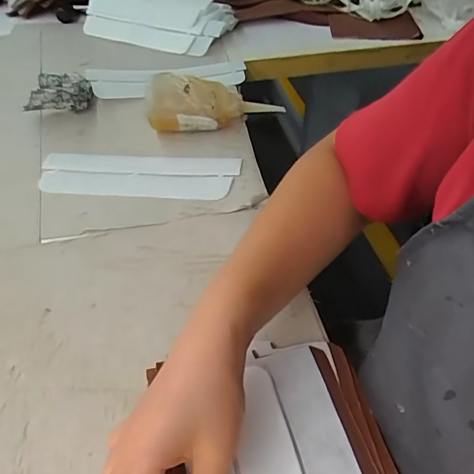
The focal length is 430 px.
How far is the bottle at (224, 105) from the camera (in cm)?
51.5
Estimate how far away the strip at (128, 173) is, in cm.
48.8
